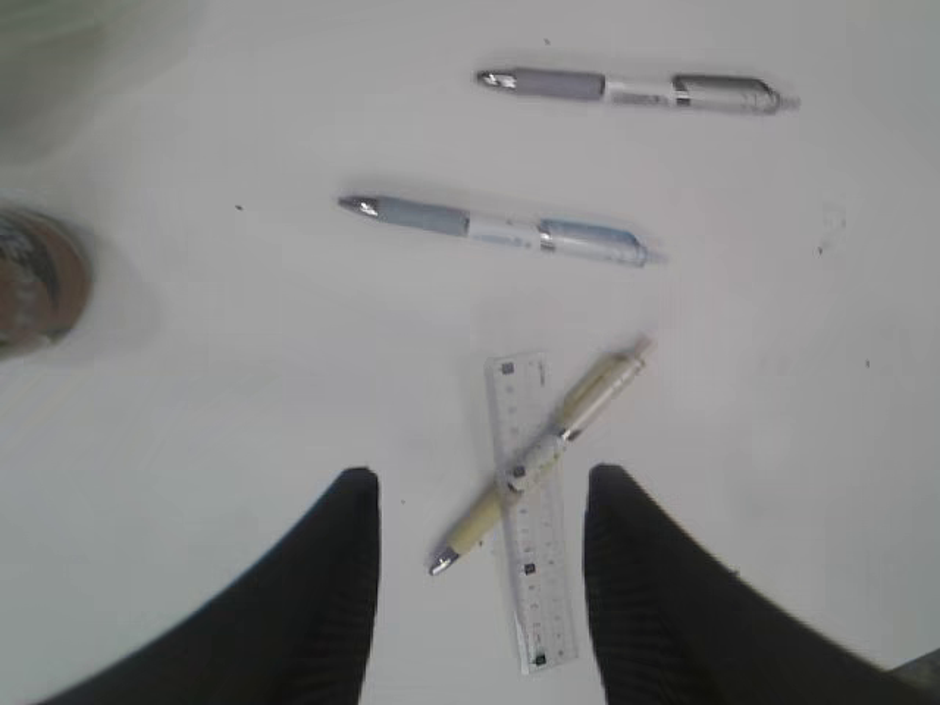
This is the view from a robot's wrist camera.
lateral move to align with the grey pen at [726, 94] ... 110mm right
the ruler at [517, 378] lateral position vs fingertips ... 18mm right
the grey pen at [726, 94] vertical alignment error from the gripper axis, hand camera ... 54mm up
